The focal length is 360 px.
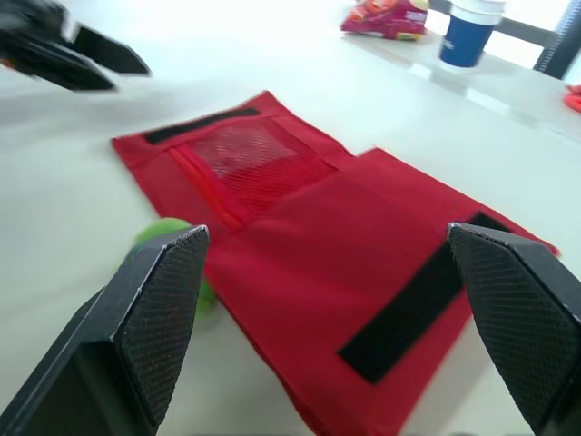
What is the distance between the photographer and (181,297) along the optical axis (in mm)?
81

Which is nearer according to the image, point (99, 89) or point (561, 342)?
point (561, 342)

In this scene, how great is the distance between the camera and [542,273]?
0.067 metres

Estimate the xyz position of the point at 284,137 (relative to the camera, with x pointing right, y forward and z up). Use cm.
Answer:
(-0.5, 34.9, 7.9)

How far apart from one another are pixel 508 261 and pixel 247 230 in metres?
0.192

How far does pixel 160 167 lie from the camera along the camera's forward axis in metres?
0.309

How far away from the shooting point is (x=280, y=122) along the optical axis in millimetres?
373

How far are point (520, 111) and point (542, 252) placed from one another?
18.87 inches

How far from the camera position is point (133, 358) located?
60 millimetres

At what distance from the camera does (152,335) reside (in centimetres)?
6.6

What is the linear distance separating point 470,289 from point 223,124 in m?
0.314

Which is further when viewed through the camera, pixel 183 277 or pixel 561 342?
pixel 183 277

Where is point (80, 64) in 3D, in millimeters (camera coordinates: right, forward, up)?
(-178, 299, 130)

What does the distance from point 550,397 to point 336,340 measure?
0.119 meters

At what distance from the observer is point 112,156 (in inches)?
12.59

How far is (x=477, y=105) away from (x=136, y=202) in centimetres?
42.6

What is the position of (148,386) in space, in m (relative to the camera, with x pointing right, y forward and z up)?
(-0.026, 0.065, -0.031)

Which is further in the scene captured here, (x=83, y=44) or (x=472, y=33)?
(x=472, y=33)

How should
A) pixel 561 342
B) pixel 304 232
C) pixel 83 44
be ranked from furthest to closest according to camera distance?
1. pixel 83 44
2. pixel 304 232
3. pixel 561 342

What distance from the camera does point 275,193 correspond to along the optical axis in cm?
28.5

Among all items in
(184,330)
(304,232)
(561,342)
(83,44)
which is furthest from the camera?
(83,44)

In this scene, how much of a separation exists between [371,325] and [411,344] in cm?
2.1

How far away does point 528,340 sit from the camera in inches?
2.68
